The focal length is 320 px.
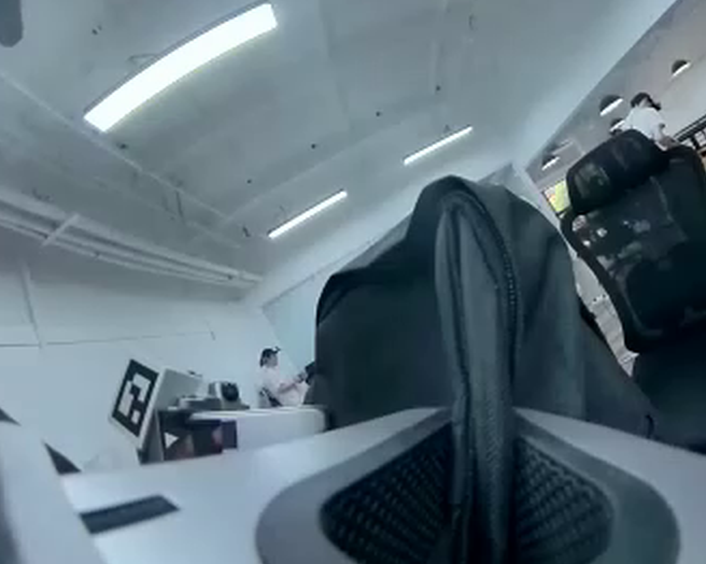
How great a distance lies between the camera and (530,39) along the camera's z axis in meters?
3.262

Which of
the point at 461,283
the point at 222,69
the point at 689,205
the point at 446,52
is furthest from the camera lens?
the point at 446,52

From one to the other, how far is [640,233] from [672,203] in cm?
14.5

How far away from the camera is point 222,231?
16.465 feet

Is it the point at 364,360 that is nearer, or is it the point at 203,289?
the point at 364,360

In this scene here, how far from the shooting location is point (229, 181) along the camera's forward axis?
4.582m

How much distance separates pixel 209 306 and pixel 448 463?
5.118 m

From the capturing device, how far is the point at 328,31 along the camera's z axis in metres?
2.857

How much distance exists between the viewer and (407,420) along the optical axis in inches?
4.08

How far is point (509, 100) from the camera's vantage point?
14.158 feet

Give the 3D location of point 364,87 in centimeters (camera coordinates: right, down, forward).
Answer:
(0.8, -248.3, 391.8)

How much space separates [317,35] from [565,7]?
9.655 feet

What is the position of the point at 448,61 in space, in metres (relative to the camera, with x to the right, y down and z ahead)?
(1.130, -3.126, 3.909)

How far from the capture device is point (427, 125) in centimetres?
494.6

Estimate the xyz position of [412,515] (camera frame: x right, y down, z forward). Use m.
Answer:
(0.012, 0.071, 0.089)

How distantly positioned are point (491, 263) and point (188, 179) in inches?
184.39

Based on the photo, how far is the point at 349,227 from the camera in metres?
5.507

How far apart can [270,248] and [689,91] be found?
8304 millimetres

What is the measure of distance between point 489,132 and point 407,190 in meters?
1.781

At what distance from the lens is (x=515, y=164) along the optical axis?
4.824 meters

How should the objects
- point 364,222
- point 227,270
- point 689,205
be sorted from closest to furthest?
1. point 689,205
2. point 227,270
3. point 364,222

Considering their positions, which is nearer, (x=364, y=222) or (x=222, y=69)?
(x=222, y=69)

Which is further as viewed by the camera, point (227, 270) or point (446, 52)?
point (227, 270)
